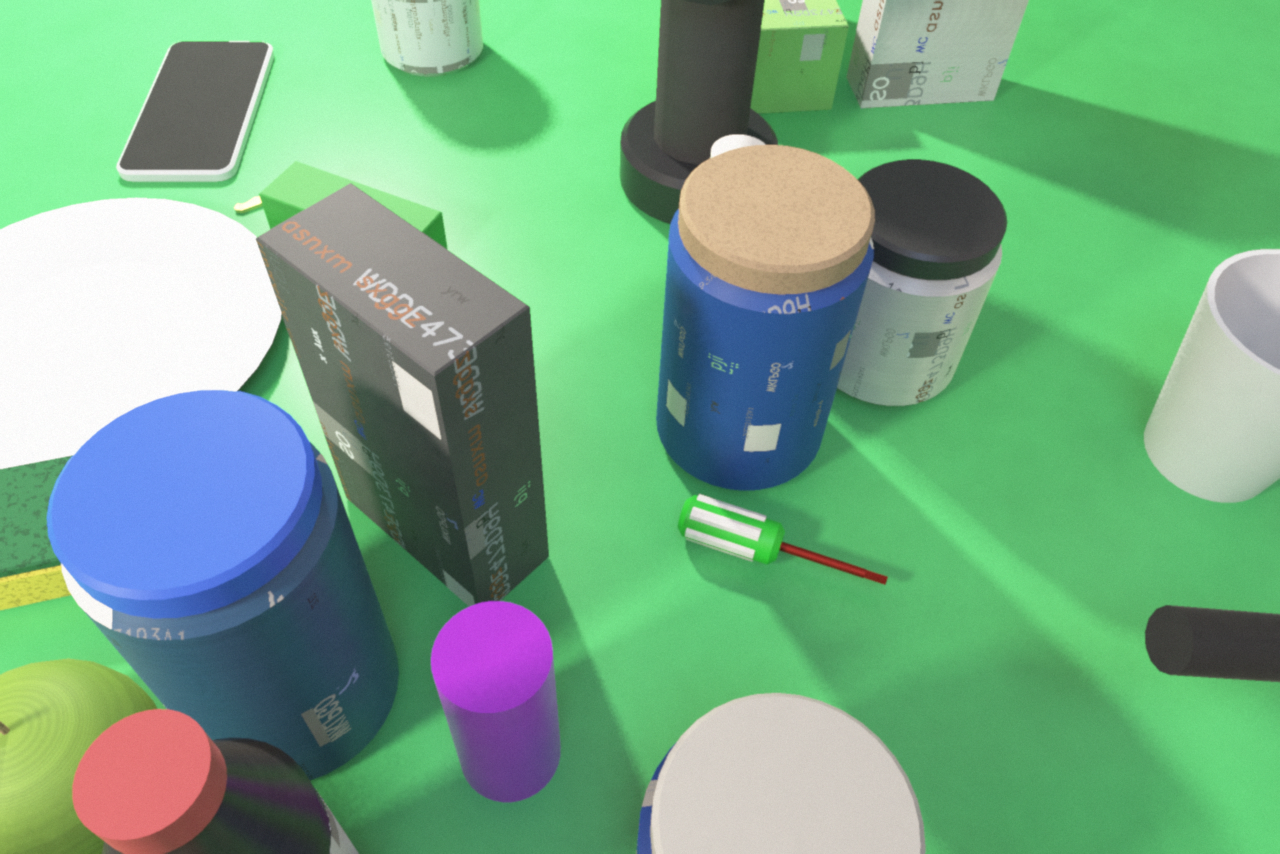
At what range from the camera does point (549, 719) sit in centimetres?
36.1

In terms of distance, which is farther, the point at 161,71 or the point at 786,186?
the point at 161,71

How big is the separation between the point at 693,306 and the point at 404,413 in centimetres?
12.5

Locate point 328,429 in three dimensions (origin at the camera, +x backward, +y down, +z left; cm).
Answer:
(-43.3, 0.1, 13.3)

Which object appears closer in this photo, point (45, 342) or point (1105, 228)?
point (45, 342)

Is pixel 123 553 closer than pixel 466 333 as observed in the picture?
Yes

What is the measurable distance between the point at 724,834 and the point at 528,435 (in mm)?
161

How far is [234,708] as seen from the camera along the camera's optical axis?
33.4 centimetres

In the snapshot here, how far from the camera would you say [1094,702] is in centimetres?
43.0

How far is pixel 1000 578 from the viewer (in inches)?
18.37

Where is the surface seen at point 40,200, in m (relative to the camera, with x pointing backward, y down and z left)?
(-0.607, -0.136, 0.360)

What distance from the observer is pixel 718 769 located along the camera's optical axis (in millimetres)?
312

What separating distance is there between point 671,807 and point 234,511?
157 mm

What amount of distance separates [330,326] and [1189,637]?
0.983 ft

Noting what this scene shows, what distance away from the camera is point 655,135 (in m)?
0.602

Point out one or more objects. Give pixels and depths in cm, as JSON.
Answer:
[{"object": "plate", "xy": [122, 316], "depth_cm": 54.5}, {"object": "cylinder", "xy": [499, 698], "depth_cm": 33.0}]

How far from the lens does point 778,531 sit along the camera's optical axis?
1.491ft

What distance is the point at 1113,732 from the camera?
422 mm
